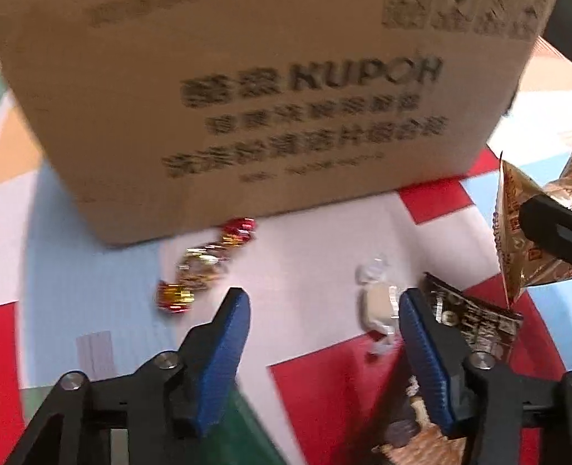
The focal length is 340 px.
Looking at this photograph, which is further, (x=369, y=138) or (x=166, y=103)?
(x=369, y=138)

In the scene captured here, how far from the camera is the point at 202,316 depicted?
0.165 m

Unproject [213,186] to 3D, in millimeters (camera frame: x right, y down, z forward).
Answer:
(-34, -21, 155)

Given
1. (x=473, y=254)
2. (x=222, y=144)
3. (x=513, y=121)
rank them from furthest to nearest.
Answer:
(x=513, y=121) > (x=473, y=254) > (x=222, y=144)

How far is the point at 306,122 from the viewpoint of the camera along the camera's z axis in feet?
0.440

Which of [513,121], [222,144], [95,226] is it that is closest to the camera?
[222,144]

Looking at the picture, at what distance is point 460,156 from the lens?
0.598ft

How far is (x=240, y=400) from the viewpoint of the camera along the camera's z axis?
0.135 meters

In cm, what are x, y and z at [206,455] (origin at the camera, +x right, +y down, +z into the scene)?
(-3.6, 9.6, 12.2)

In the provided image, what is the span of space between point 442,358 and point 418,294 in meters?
0.032

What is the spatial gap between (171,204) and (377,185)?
0.365 feet

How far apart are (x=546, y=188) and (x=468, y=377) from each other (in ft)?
0.304

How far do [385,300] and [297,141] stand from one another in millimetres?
88

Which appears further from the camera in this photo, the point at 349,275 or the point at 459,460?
the point at 349,275

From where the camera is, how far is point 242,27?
0.092 m

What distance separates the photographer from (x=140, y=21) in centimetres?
8.2

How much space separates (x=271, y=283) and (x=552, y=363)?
0.548 ft

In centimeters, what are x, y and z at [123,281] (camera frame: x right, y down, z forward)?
(-9.1, 2.8, 17.4)

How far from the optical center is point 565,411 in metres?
0.050

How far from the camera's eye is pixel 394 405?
0.413 feet

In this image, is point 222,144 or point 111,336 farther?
point 111,336

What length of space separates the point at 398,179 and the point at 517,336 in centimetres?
11.0

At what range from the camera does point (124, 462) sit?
4.91 inches
